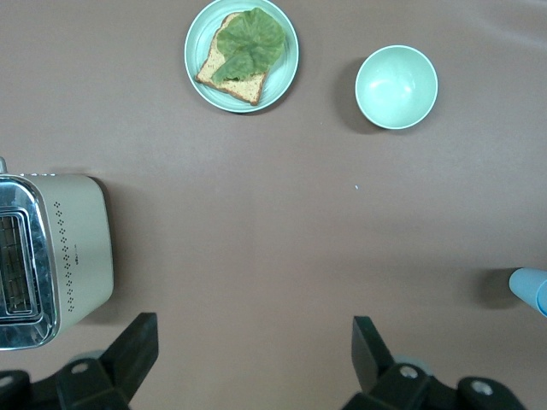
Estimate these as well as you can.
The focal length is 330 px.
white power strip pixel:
White power strip not found.
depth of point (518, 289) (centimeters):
58
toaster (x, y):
(55, 256)
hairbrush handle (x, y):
Hairbrush handle not visible.
